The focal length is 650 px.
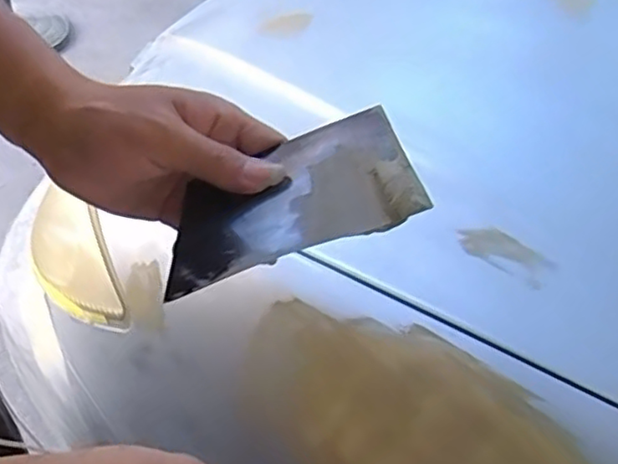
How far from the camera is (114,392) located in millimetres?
644

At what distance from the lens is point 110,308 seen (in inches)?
23.95

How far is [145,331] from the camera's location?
573 mm

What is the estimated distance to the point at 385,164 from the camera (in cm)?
30.5

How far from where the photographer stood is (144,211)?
0.367 meters

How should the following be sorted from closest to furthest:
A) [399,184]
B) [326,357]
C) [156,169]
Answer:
1. [399,184]
2. [156,169]
3. [326,357]

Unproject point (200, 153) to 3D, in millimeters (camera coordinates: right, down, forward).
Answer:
(-53, -38, 313)

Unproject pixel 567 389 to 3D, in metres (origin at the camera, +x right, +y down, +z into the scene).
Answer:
(0.157, 0.096, 0.405)

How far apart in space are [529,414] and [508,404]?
13 millimetres

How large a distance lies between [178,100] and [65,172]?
7.4cm

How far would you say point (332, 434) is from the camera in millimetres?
465

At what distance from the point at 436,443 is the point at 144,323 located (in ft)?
0.907

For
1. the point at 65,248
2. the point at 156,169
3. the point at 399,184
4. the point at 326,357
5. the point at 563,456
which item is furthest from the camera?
the point at 65,248

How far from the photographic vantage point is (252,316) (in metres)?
0.509

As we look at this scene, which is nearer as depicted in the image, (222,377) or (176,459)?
(176,459)

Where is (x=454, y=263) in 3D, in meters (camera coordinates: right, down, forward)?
(0.109, 0.023, 0.493)

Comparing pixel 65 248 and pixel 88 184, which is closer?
pixel 88 184

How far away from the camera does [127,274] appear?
59.0cm

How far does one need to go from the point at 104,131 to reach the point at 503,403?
0.286m

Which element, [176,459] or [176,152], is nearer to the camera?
[176,152]

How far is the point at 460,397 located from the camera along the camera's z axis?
420 millimetres

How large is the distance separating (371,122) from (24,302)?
607 millimetres

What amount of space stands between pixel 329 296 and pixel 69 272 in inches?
12.79
